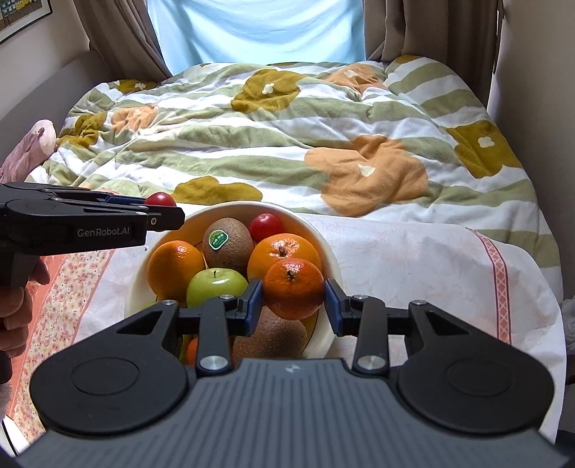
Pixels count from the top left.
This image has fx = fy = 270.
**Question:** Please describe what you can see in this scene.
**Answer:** Black gripper jaws reach in from the bottom over a pale dish of round, colourful items that look like fruit. On the left, a hand holds a black tool, and the dish rests on a table with a white cloth. Behind it are a bed with a floral and leafy cover, and curtains at a window.

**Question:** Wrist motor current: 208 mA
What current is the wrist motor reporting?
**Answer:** The wrist motor is reporting a current of 208 mA.

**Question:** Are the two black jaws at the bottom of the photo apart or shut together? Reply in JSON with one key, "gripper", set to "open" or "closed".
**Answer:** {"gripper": "open"}

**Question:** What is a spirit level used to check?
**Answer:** A spirit level is used to check whether a surface is perfectly horizontal or vertical.

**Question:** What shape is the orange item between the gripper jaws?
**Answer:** It is round, like a ball.

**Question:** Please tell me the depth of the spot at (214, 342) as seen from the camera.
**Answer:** around 7 cm

